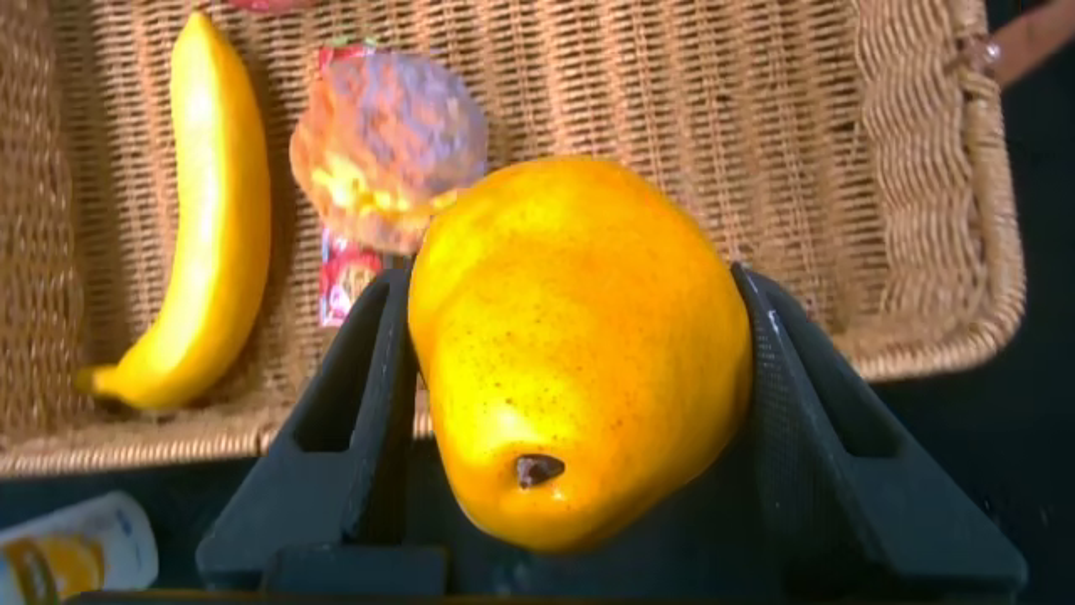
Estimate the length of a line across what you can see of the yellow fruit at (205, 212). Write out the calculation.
True span ≈ 15.8 cm
Opposite edges: (148, 408), (246, 74)
Apparent span = √((246 − 148)² + (408 − 74)²) = 348 px
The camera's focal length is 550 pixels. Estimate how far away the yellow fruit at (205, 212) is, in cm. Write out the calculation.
Depth = focal length × true span / apparent span = 550 × 15.8 / 348 = 25.0 cm
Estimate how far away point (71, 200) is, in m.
0.269
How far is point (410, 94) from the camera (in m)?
0.192
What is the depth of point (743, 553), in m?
0.243
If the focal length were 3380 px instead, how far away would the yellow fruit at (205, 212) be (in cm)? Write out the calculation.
Depth = focal length × true span / apparent span = 3380 × 15.8 / 348 = 153.5 cm
